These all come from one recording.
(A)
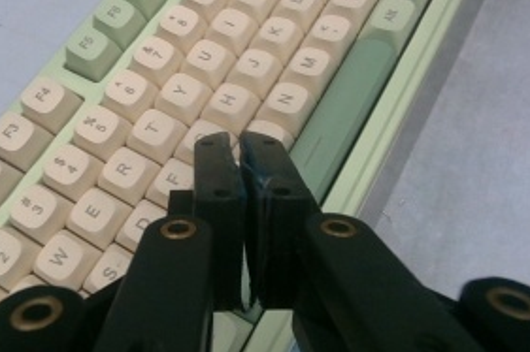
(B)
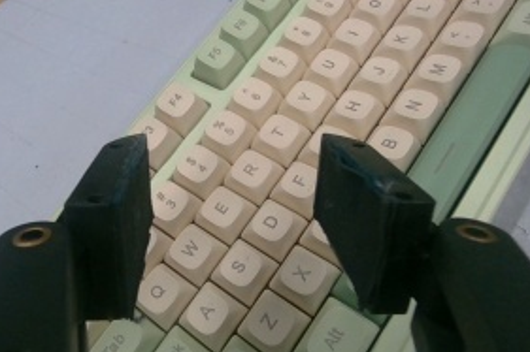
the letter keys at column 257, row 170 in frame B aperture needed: 0.7 inches
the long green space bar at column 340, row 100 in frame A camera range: 5.8 inches
